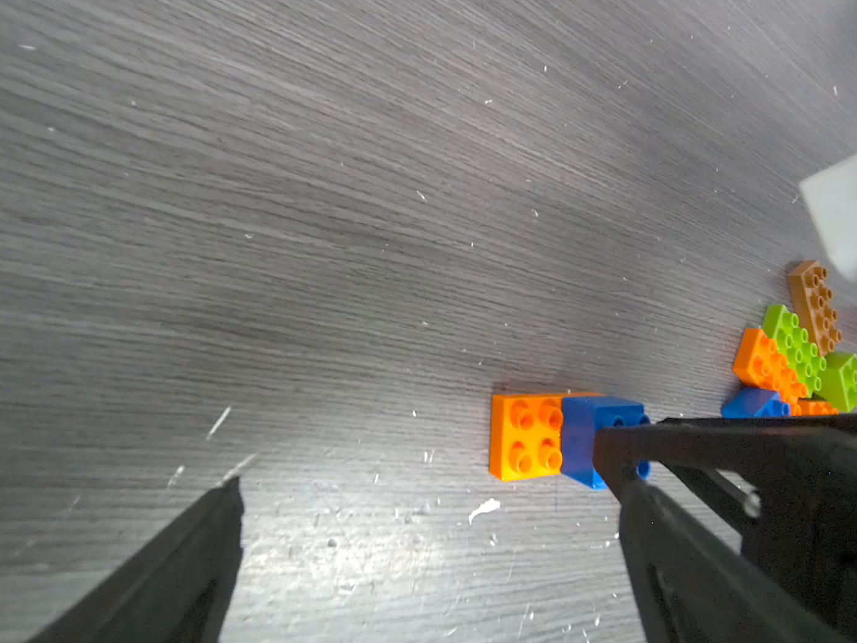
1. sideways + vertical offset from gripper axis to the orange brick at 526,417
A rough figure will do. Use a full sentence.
The in-plane displacement from the gripper axis to the orange brick at 526,417 amounts to 5 centimeters to the right and 4 centimeters down.
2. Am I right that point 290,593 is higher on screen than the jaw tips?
No.
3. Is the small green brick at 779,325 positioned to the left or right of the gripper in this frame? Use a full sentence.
Measured against the claw, the small green brick at 779,325 lies right.
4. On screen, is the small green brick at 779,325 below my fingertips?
No.
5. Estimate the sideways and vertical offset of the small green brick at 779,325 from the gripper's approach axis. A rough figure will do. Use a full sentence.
Aligning the claw with the small green brick at 779,325 in the gripper frame takes 25 centimeters to the right and 7 centimeters down.
